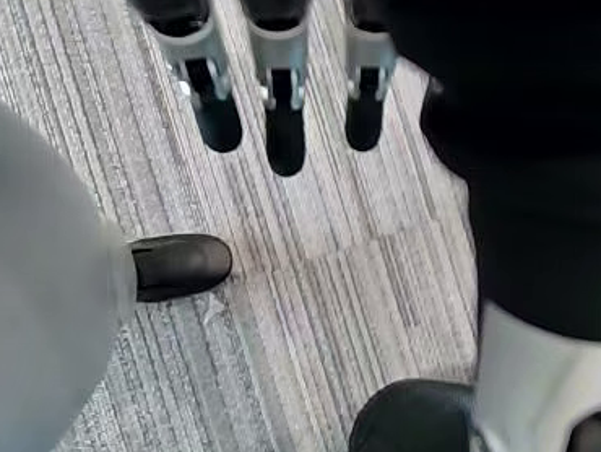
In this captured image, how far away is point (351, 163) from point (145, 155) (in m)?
0.24

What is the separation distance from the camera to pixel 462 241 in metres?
0.63

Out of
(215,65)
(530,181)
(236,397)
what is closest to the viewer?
(530,181)

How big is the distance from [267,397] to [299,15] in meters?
0.47

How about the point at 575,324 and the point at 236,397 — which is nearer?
the point at 575,324

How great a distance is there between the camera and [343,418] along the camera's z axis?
547 mm

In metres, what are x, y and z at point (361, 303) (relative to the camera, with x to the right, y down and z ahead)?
(0.073, 0.091, 0.574)

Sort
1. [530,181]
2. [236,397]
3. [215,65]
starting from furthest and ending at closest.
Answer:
[236,397] → [215,65] → [530,181]

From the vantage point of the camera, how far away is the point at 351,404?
55.2 cm

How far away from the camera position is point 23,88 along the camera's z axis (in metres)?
0.51

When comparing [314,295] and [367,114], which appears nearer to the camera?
[367,114]

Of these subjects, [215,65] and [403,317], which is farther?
[403,317]

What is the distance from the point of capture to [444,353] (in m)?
0.60

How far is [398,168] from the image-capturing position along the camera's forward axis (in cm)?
61.7

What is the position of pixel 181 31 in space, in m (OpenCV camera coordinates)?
(-0.027, -0.044, 0.116)

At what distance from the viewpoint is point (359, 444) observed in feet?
1.72

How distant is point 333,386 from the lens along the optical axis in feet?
1.80

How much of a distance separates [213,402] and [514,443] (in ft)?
1.59

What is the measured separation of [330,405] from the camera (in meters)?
0.55

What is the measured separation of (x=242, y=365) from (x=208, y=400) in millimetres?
49

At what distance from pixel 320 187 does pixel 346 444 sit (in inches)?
11.67

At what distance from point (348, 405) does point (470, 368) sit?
17.1cm

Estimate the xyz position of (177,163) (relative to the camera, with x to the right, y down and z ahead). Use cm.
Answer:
(-13.0, -6.7, 54.0)
